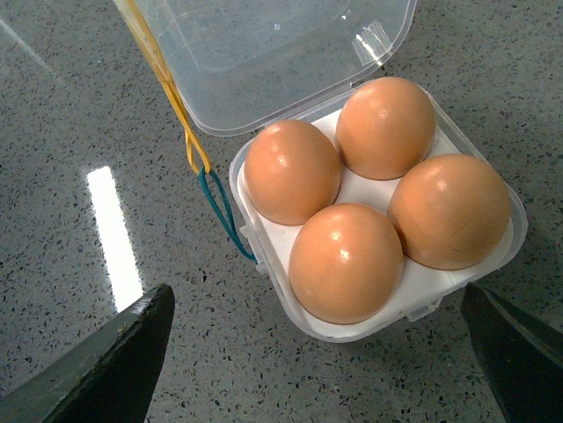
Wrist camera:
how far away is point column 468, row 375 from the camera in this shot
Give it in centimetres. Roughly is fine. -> That's 15 centimetres.
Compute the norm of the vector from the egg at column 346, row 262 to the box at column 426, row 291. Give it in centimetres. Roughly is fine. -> Straight line: 4 centimetres.
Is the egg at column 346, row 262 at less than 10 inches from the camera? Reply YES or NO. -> YES
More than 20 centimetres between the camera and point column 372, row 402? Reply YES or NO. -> NO
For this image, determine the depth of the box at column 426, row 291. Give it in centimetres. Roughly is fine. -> Roughly 13 centimetres.
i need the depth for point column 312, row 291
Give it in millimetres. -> That's 125 millimetres.
